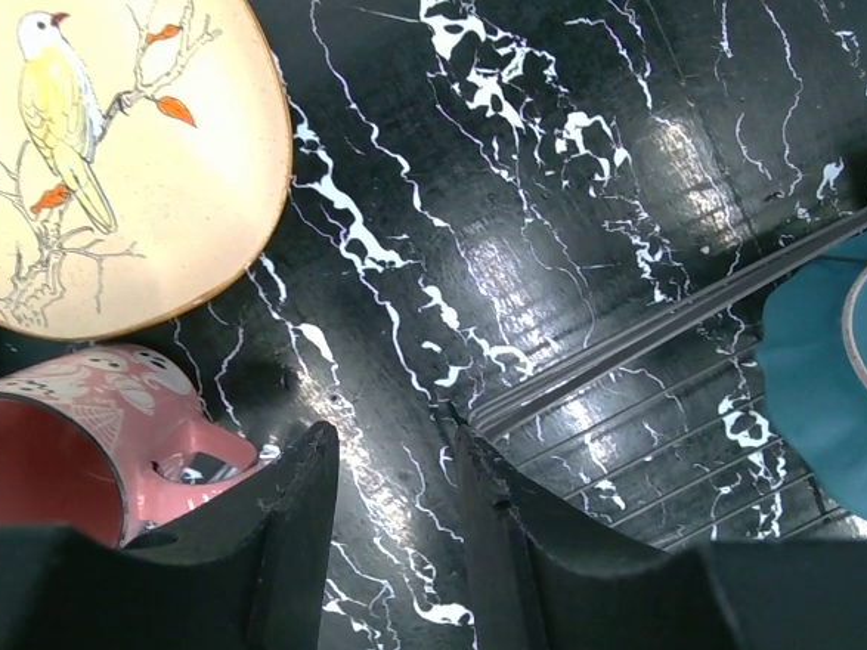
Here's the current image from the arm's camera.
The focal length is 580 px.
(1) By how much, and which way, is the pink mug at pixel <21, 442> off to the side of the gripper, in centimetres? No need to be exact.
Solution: 19 cm left, approximately.
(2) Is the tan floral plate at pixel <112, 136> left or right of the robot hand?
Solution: Left, as far as I can tell.
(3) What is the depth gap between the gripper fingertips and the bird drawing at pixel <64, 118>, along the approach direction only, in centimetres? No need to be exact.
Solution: The bird drawing at pixel <64, 118> is 19 cm ahead.
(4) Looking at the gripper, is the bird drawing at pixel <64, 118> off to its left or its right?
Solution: Left, that's it.
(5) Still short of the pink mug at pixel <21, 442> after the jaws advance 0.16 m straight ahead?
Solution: no
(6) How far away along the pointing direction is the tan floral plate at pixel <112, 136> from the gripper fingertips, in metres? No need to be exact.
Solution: About 0.19 m along the axis.
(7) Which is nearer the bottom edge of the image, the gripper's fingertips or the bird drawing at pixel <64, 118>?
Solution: The gripper's fingertips are closer to the bottom edge than the bird drawing at pixel <64, 118>.
